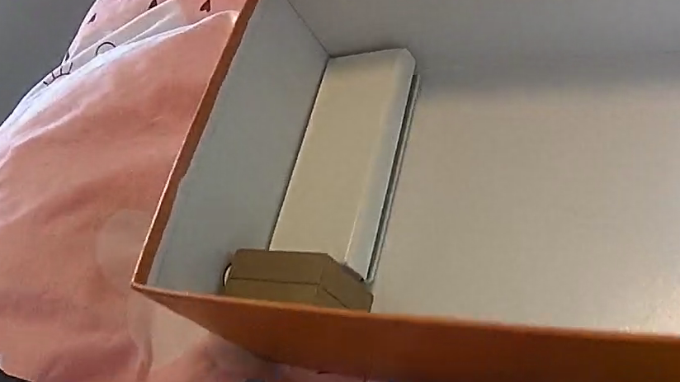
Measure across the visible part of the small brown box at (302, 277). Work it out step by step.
Real size ≈ 7.8 cm
Opposite edges: (224, 270), (366, 284)
Apparent size = √((366 - 224)² + (284 - 270)²) = 143 px
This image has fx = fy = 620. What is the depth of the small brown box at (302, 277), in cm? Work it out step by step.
Distance = focal length · real size / apparent size = 620 · 7.8 / 143 = 33.8 cm
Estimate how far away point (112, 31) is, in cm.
56.3
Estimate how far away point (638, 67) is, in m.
0.33
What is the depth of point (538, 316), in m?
0.30
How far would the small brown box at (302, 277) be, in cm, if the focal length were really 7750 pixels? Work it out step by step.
Distance = focal length · real size / apparent size = 7750 · 7.8 / 143 = 422.7 cm
